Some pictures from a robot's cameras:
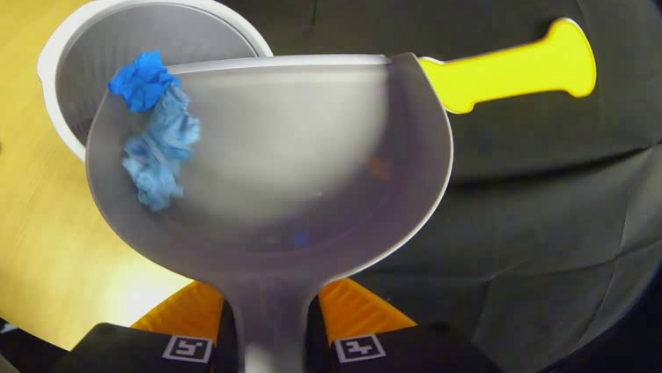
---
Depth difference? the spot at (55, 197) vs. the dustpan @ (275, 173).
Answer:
Roughly 11.9 cm
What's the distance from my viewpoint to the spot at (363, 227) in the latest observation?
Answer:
Roughly 15.8 cm
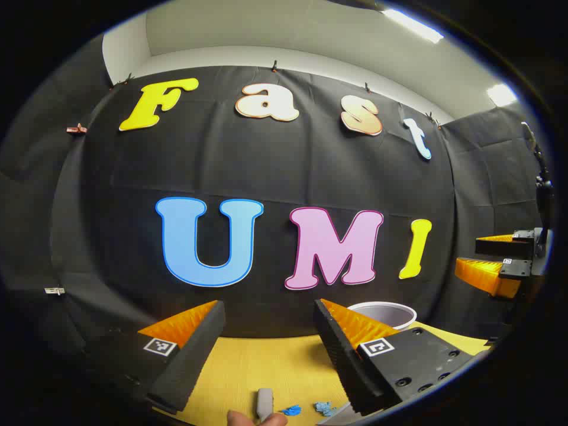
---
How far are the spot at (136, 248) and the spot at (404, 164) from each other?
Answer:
Roughly 105.8 cm
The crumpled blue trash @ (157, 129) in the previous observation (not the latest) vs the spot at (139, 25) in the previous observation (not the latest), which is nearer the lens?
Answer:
The crumpled blue trash @ (157, 129) in the previous observation (not the latest)
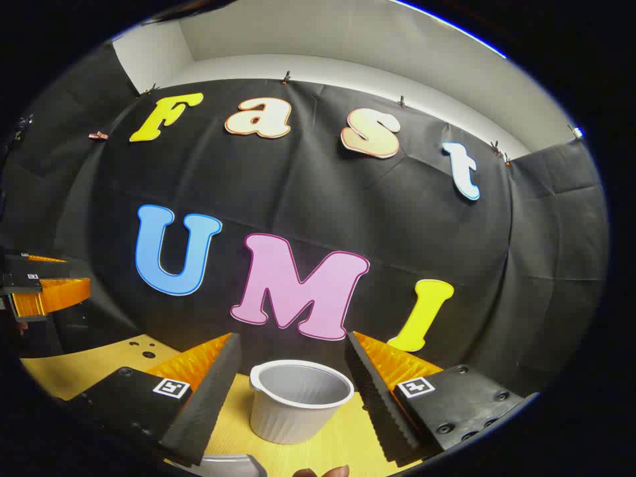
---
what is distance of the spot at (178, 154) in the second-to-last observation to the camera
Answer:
Roughly 49.7 cm
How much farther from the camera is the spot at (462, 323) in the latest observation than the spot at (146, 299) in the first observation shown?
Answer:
25.3 cm
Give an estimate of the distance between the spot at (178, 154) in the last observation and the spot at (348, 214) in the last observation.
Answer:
Roughly 60.8 cm
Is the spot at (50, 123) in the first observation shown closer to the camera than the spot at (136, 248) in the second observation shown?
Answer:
Yes
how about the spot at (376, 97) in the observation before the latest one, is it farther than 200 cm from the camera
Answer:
No
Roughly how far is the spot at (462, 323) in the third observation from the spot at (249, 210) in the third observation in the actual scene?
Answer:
Roughly 85.2 cm
